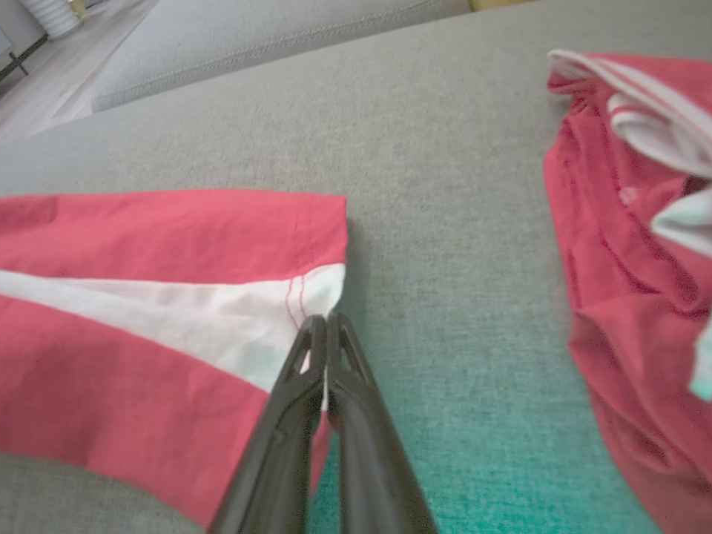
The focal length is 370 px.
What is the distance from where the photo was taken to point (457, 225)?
14.8cm

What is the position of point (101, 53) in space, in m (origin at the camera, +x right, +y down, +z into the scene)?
(-1.430, -1.214, 1.986)

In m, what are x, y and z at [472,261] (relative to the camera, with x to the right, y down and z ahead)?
(0.042, -0.002, 0.137)

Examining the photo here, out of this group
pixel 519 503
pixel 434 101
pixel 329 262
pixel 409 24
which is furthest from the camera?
pixel 409 24

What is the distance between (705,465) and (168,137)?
0.299m

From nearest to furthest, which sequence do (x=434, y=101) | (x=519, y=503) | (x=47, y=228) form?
(x=519, y=503), (x=47, y=228), (x=434, y=101)

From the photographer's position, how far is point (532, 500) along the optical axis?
93 millimetres

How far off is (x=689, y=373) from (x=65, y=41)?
3.637m

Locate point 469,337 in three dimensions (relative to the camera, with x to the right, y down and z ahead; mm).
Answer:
(36, 23, 121)

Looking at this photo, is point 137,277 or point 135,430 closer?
point 135,430

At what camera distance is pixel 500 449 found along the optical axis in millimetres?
101

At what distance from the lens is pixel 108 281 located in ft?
0.417

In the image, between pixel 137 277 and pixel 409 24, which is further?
pixel 409 24

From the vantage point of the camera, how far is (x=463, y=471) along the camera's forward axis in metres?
0.100

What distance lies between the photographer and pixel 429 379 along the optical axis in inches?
4.54

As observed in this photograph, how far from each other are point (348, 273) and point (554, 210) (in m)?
0.079

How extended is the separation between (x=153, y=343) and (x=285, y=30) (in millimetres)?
470

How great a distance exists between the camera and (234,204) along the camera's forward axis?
143 millimetres

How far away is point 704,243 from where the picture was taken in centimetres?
10.0

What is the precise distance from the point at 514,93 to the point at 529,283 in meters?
0.116

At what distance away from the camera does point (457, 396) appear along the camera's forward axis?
0.365 feet

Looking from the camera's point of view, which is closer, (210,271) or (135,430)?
(135,430)

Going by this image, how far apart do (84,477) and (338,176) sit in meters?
0.162
